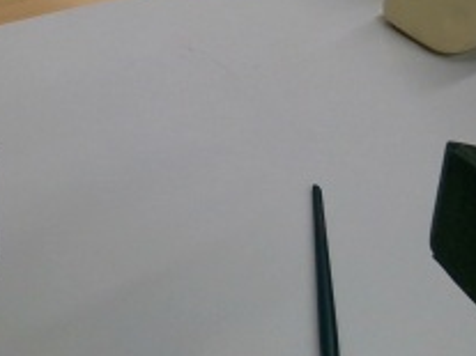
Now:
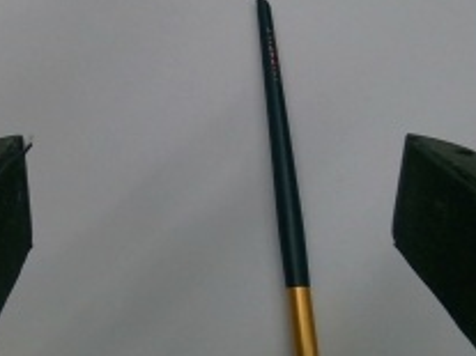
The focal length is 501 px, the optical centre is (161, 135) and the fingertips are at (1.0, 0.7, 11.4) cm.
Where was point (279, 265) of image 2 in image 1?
out of view
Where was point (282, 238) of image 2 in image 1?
[322, 335]
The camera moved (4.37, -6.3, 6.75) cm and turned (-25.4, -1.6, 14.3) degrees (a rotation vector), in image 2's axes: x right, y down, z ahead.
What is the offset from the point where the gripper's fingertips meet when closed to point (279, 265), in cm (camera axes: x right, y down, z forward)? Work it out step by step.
Same point in image 1: out of view, so can't triangulate
Depth by eye ~ 16.4 cm
Right of the camera = (x - centre x) * depth / focal length = (279 - 161) * 16.4 / 501 = 3.9 cm
Down from the camera = (y - centre y) * depth / focal length = (265 - 135) * 16.4 / 501 = 4.3 cm
From the fingertips = (right, down, depth) - fingertips = (3.9, 4.3, 16.4) - (1.0, 0.7, 11.4) = (2.9, 3.6, 5.0) cm
Is that point where the fingertips would close? no
